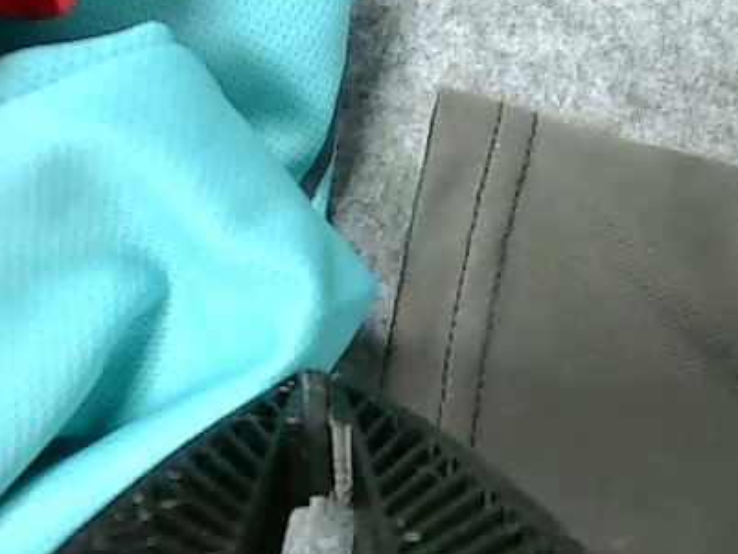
(1) Judge whether point x=122, y=212 lies more than 30 cm away from the camera. Answer yes or no.
Solution: No.
(2) Depth estimate for point x=76, y=503, please. Use centimetres.
Solution: The camera sees point x=76, y=503 at a depth of 11.9 cm.
(3) Depth ordering question: the teal shirt at x=17, y=273 in front of point x=503, y=317 relative to the camera? Answer yes or no.
Solution: Yes.
(4) If I drew a straight line from the teal shirt at x=17, y=273 to point x=76, y=503, how long would it be? Use centimetres.
Solution: The straight-line distance between the teal shirt at x=17, y=273 and point x=76, y=503 is 3.4 cm.
(5) How far into the scene is point x=372, y=418, counting from the camera? Use centimetres.
Solution: The z-distance from the camera to point x=372, y=418 is 11.9 cm.
(6) Say the depth of point x=560, y=120. Use centimetres.
Solution: From the viewpoint of this photo, point x=560, y=120 is 16.8 cm away.
